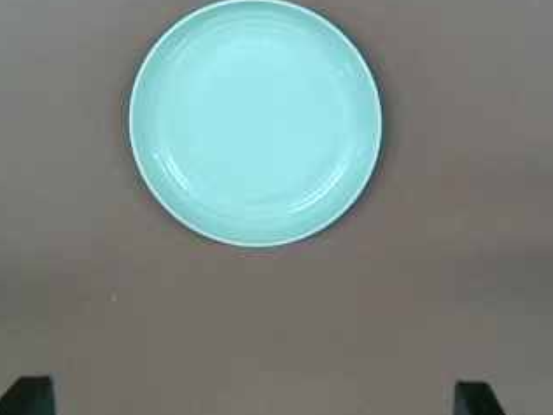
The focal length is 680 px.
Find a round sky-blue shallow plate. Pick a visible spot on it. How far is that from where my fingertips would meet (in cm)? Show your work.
Where the fingertips would meet: at (260, 396), depth ≈ 16.4 cm
Round sky-blue shallow plate: at (256, 112), depth ≈ 54.9 cm
Forward = object depth - fingertip depth = 54.9 - 16.4 = 38.5 cm
Right of the fingertips ≈ -2.9 cm
Down from the fingertips ≈ -9.0 cm
Distance = √(forward² + right² + down²) = √(38.5² + (-2.9)² + (-9.0)²) = 39.6 cm
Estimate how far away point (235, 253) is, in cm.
58.0
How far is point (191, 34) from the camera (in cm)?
53.1
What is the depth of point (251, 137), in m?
0.55
